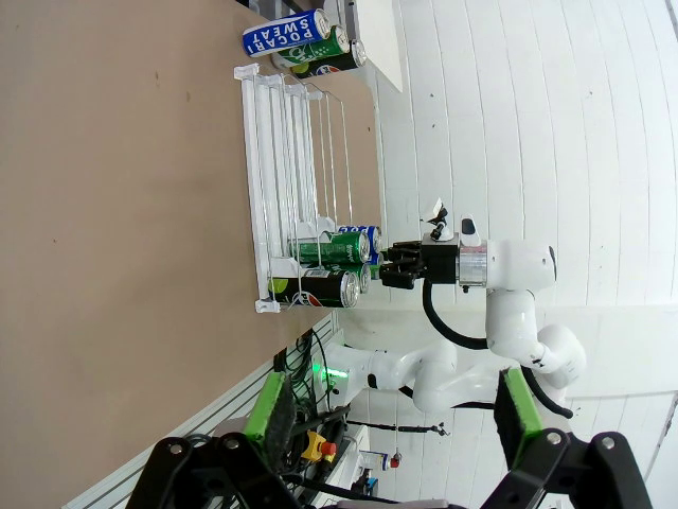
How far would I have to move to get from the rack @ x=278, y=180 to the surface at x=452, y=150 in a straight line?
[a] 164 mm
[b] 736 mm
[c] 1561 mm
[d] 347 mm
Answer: c
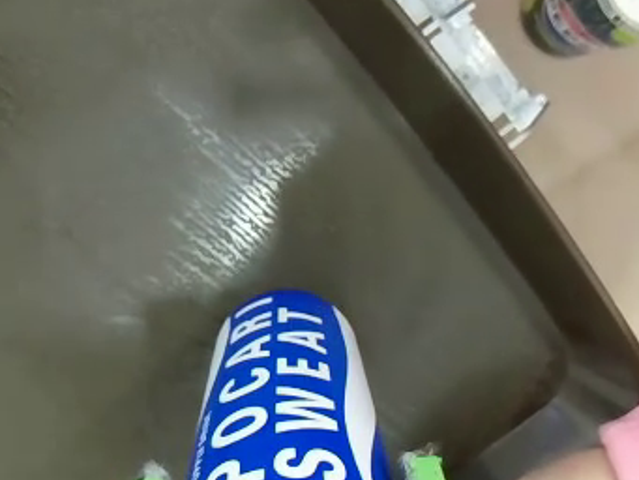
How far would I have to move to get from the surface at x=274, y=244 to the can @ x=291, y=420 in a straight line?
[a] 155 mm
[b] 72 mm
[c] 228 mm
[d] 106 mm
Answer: a
